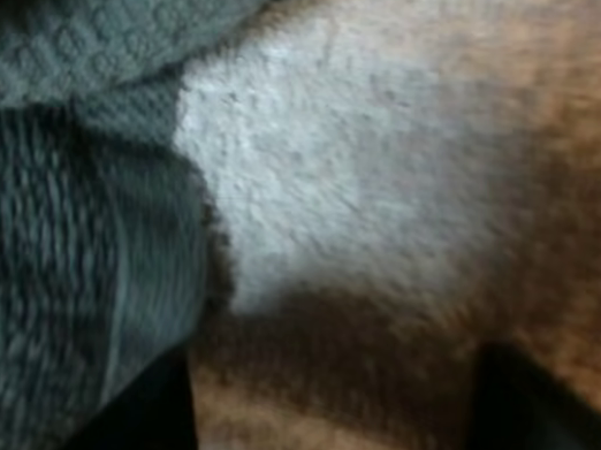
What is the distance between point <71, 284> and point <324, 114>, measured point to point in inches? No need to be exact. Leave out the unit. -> 3
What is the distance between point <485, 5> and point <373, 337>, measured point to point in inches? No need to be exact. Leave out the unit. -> 2
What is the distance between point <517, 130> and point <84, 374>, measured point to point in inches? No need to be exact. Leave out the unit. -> 4
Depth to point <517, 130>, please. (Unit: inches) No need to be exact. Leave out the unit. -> 5
